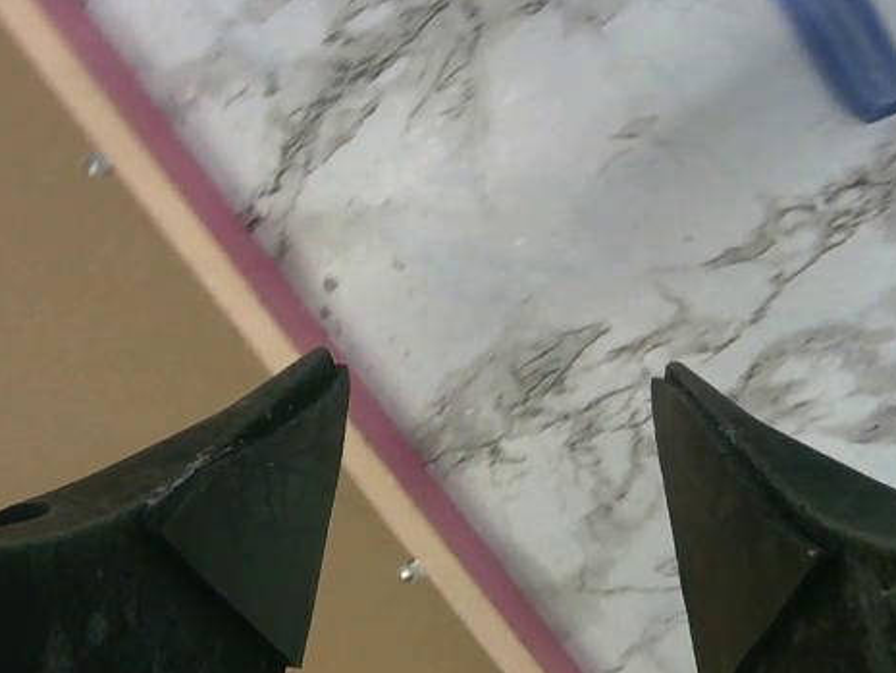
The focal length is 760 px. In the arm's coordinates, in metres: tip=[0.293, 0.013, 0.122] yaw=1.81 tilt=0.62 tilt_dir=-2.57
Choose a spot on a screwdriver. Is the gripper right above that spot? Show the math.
Screwdriver: at (848, 43)
Where the gripper would land: (586, 249)
Offset right in the image ≈ 0.074 m
Offset up in the image ≈ 0.063 m
Image right, in the arm's axes = (cos(yaw), sin(yaw)) = (cos(1.81), sin(1.81)) = (-0.237, 0.972)
Image up, in the arm's axes = (-sin(yaw), cos(yaw)) = (-0.972, -0.237)
Move = offset right * image right + offset up * image up = 0.074 * (-0.237, 0.972) + 0.063 * (-0.972, -0.237) = (-0.079, 0.057) m
Goal = tip + move = (0.293, 0.013) + (-0.079, 0.057) = (0.214, 0.070) m
Length of the move = sqrt((-0.079)^2 + 0.057^2) = 0.097 m
Lined up (within 0.02 m)? 0.097 >= 0.02, so no
